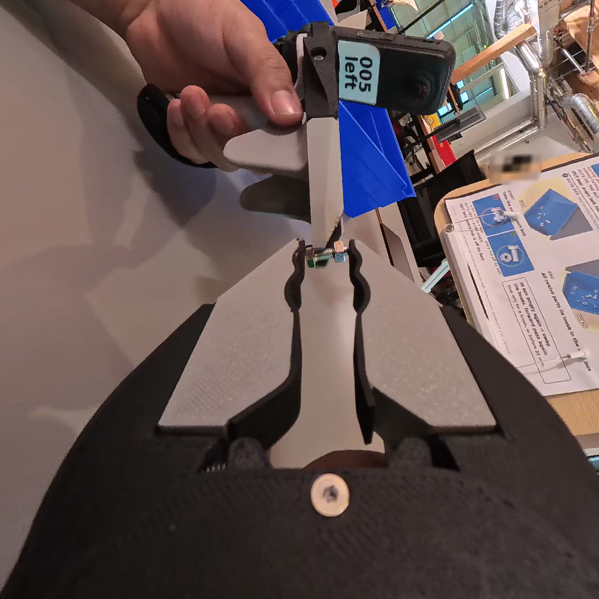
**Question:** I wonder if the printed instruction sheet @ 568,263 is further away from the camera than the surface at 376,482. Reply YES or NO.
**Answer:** YES

